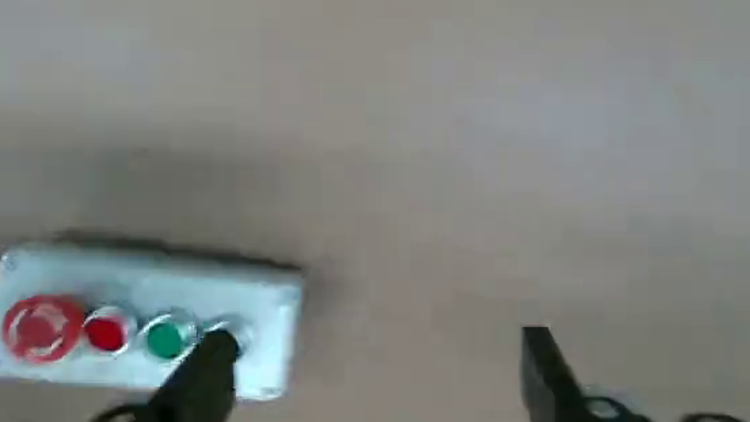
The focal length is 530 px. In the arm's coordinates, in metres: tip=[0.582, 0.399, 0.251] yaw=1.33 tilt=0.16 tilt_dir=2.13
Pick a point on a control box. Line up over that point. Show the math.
Control box: pixel (82, 314)
Where the gripper would land: (365, 223)
Error right in the picture ≈ -0.164 m
Error up in the picture ≈ -0.037 m
Picture right, in the arm's axes = (cos(yaw), sin(yaw)) = (cos(1.33), sin(1.33)) = (0.238, 0.971)
Picture up, in the arm's axes = (-sin(yaw), cos(yaw)) = (-0.971, 0.238)
Move = error right * picture right + error up * picture up = -0.164 * (0.238, 0.971) + (-0.037) * (-0.971, 0.238) = (-0.003, -0.168) m
Target = tip + move = (0.582, 0.399) + (-0.003, -0.168) = (0.579, 0.231) m
Distance to move = sqrt((-0.003)^2 + (-0.168)^2) = 0.168 m
Lined up already (within 0.02 m)? 0.168 >= 0.02, so no
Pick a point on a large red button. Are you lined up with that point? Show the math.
Large red button: pixel (44, 324)
Where the gripper would land: (365, 223)
Error right in the picture ≈ -0.178 m
Error up in the picture ≈ -0.040 m
Picture right, in the arm's axes = (cos(yaw), sin(yaw)) = (cos(1.33), sin(1.33)) = (0.238, 0.971)
Picture up, in the arm's axes = (-sin(yaw), cos(yaw)) = (-0.971, 0.238)
Move = error right * picture right + error up * picture up = -0.178 * (0.238, 0.971) + (-0.040) * (-0.971, 0.238) = (-0.004, -0.182) m
Target = tip + move = (0.582, 0.399) + (-0.004, -0.182) = (0.578, 0.217) m
Distance to move = sqrt((-0.004)^2 + (-0.182)^2) = 0.182 m
Lined up (within 0.02 m)? 0.182 >= 0.02, so no
